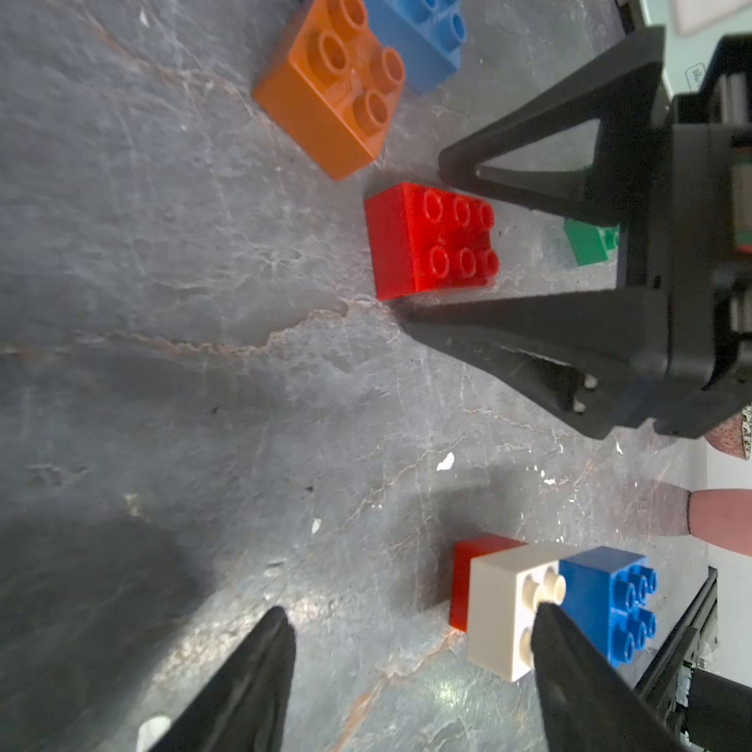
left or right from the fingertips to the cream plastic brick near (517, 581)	Right.
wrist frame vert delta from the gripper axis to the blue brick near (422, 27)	12.3 centimeters up.
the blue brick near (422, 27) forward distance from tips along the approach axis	10.9 centimeters.
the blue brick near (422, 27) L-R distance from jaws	0.4 centimeters right.
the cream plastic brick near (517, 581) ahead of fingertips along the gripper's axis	3.3 centimeters.
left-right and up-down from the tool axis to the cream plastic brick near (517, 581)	3.5 centimeters right, 2.9 centimeters down.
